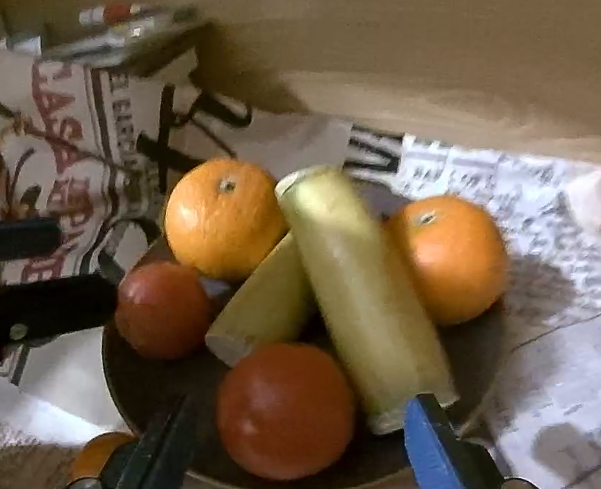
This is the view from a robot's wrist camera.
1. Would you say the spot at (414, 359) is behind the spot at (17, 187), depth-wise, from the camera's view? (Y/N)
N
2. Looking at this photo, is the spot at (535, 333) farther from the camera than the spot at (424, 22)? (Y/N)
N
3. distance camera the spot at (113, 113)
27.4 cm
